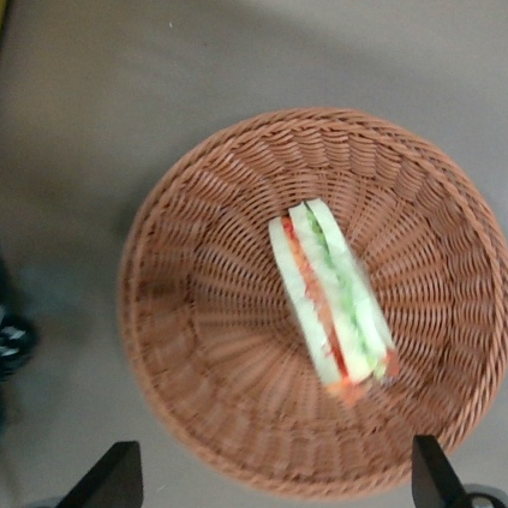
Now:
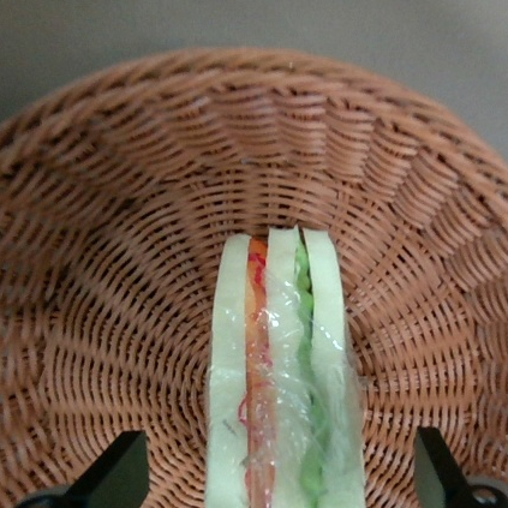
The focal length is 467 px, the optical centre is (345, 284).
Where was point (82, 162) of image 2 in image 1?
[181, 211]
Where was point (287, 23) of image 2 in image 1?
[255, 91]
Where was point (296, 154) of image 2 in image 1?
[287, 163]
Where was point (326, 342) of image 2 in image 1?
[336, 251]
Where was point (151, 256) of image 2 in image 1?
[232, 250]
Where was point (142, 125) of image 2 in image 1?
[204, 180]
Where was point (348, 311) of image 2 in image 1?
[350, 239]
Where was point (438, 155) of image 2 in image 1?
[360, 134]
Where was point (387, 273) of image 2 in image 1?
[363, 209]
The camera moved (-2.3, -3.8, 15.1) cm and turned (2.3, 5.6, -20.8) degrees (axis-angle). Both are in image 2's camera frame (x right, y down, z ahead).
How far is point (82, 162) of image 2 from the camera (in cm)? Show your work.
In image 1: (181, 211)
Lens distortion: small
Without the rotation = (181, 211) rotated by (-2.3, -5.6, 20.8) degrees = (165, 164)
Shift in x = 165 - 82 = 83 px
Pixels from centre = 165 - 345 = -180 px
Depth = (focal length · move right - pixels from centre · move ahead) / shift = (467 · (-2.3) - (-180) · 15.1) / 83 = (-1074.1 - (-2718)) / 83 = 1643.9 / 83 = 19.8 cm
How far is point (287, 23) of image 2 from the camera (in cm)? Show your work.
In image 1: (255, 91)
Lens distortion: small
Without the rotation = (255, 91) rotated by (-2.3, -5.6, 20.8) degrees = (281, 82)
Shift in y = 82 - 23 = 59 px
Pixels from centre = 82 - 284 = -202 px
Depth = (focal length · move down - pixels from centre · move ahead) / shift = (467 · (-3.8) - (-202) · 15.1) / 59 = (-1774.6 - (-3050.2)) / 59 = 1275.6 / 59 = 21.6 cm
